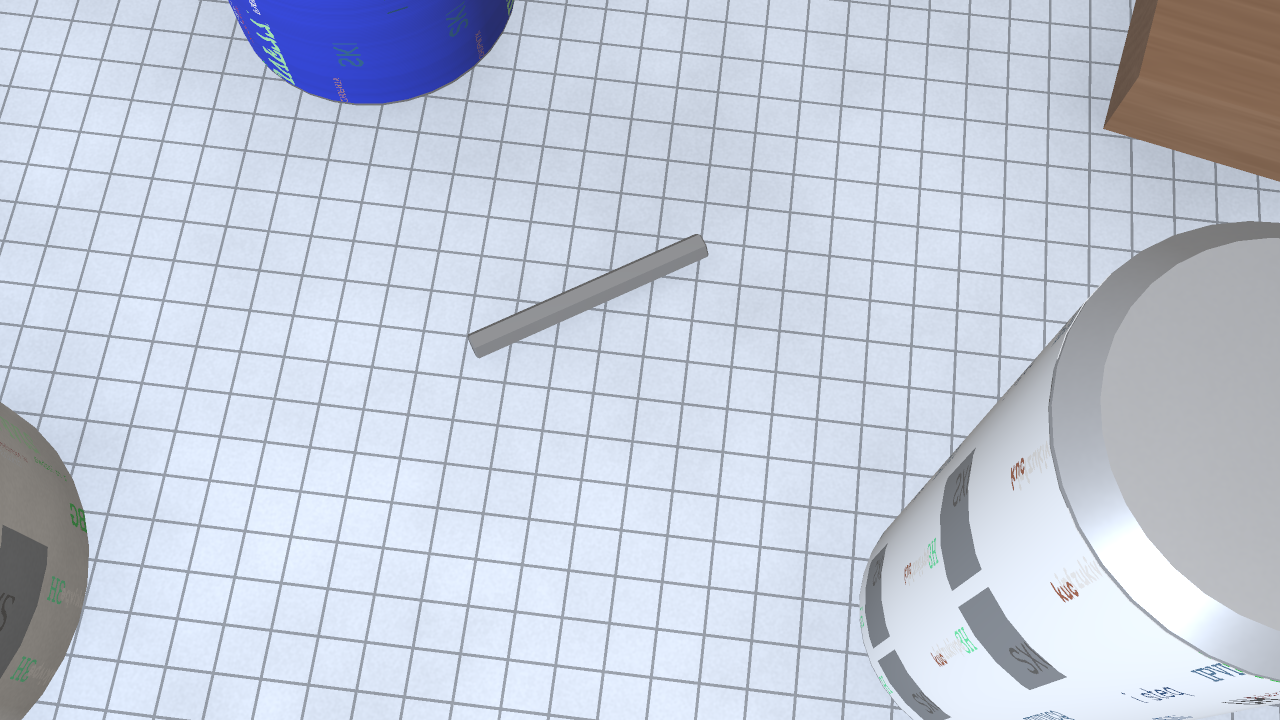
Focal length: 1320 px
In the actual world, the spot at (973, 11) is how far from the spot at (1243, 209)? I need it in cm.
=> Roughly 7.7 cm
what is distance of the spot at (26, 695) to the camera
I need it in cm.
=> Roughly 24.9 cm
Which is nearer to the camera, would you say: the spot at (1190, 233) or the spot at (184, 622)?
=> The spot at (1190, 233)
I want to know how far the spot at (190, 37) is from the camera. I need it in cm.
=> Roughly 31.1 cm
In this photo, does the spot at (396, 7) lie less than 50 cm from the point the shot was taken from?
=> Yes
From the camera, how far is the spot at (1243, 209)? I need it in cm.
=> Roughly 29.9 cm
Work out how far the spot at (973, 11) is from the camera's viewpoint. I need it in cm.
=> Roughly 31.6 cm
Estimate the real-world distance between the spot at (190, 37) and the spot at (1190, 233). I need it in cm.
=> Roughly 24.0 cm
